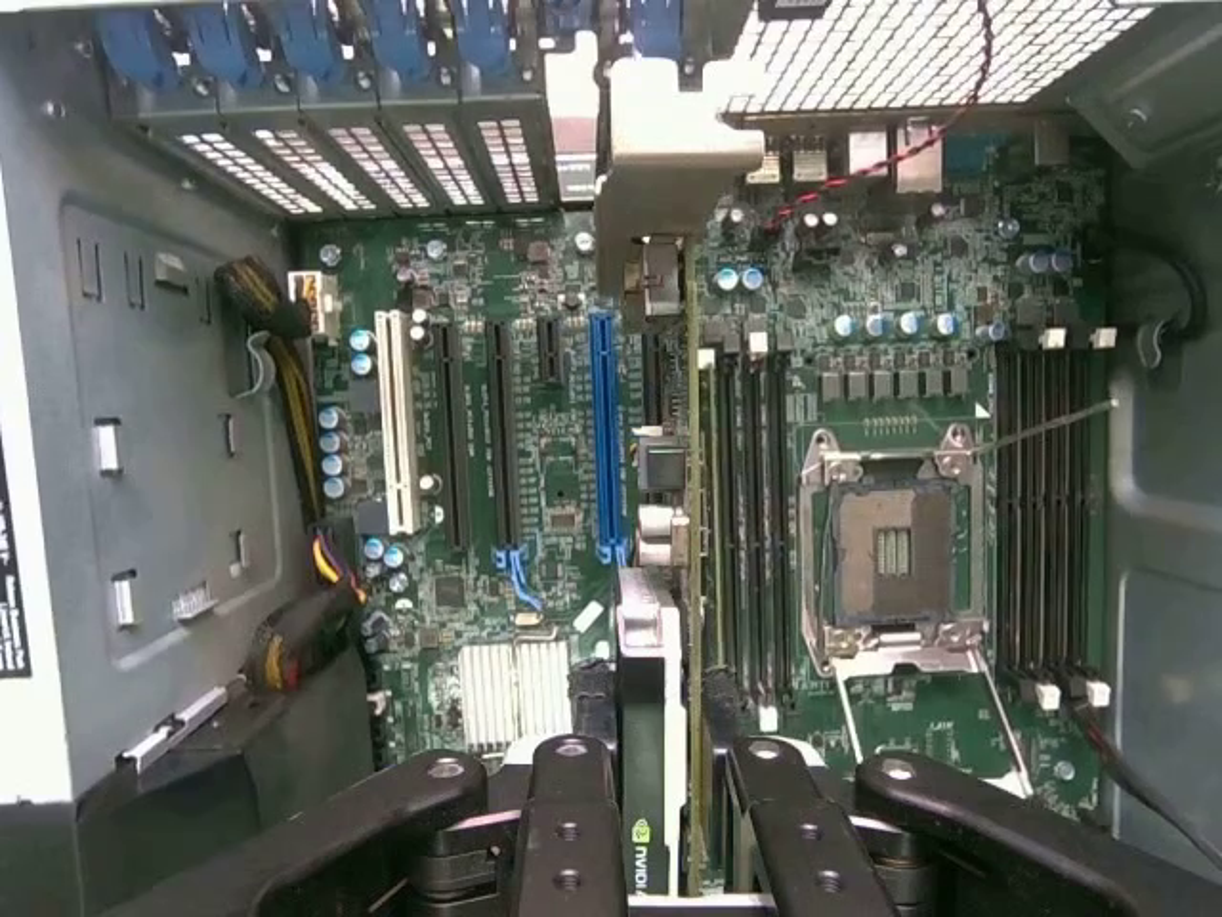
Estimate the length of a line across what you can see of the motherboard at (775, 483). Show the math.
Real size ≈ 31.6 cm
Opposite edges: (328, 499), (1103, 472)
Size in the image = √((1103 - 328)² + (499 - 472)²) = 775 px
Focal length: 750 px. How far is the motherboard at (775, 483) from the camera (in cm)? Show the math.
Depth = focal length × real size / size in the image = 750 × 31.6 / 775 = 30.6 cm
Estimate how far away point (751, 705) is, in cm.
30.3
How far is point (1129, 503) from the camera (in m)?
0.30
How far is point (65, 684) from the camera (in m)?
0.16
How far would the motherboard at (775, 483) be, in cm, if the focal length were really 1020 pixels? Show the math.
Depth = focal length × real size / size in the image = 1020 × 31.6 / 775 = 41.6 cm
